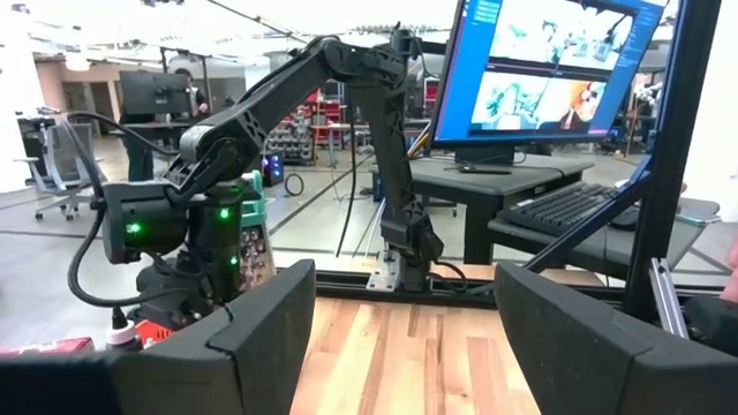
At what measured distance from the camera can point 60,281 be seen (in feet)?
8.814

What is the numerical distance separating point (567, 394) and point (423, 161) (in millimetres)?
1173

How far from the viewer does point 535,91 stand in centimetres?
96.9

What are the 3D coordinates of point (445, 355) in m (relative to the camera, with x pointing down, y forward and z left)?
(0.200, 0.516, -0.102)

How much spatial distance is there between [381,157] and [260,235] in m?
0.214

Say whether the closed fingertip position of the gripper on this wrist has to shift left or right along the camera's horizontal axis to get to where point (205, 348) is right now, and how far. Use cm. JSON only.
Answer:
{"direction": "left", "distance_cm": 3.7}

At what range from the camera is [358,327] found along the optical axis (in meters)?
0.583

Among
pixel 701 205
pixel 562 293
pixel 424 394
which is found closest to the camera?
pixel 562 293

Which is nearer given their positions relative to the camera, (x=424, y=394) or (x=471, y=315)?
(x=424, y=394)

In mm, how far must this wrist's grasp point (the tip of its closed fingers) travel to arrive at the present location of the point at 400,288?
571

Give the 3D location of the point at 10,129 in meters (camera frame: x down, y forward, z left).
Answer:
(-0.999, 4.546, 4.437)

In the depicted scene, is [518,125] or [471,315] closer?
[471,315]

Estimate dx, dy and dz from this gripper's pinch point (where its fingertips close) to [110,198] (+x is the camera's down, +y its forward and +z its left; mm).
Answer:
(-30, 226, 248)

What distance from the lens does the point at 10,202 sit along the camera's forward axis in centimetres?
459.0

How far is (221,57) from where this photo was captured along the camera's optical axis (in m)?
4.772

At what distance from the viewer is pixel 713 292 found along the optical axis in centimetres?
65.6

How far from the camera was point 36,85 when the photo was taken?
4.629 m

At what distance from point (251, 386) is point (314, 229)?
3.621m

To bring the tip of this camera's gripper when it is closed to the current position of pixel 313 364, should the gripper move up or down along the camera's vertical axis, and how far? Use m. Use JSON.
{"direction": "down", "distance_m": 0.188}

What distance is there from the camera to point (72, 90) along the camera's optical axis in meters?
4.836

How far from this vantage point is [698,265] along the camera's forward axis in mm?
2839

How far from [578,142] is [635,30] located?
0.330 metres

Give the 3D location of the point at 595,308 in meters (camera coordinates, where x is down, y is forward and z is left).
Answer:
(0.020, 0.075, -0.045)

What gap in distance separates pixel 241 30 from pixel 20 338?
13.059 ft

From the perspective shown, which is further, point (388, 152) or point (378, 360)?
point (388, 152)

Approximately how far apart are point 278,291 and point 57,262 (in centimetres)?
390.4

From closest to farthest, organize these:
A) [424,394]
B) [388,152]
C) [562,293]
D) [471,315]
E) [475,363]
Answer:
[562,293] → [424,394] → [475,363] → [388,152] → [471,315]
